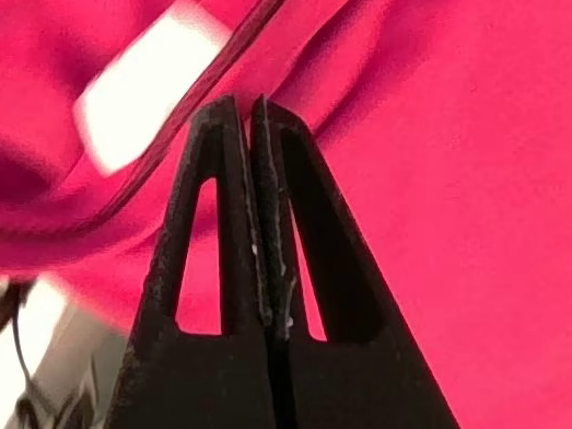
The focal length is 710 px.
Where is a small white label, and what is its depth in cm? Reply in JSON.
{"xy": [148, 88], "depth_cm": 13.6}
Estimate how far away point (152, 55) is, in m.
0.135
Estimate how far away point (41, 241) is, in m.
0.146
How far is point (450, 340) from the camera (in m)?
0.174
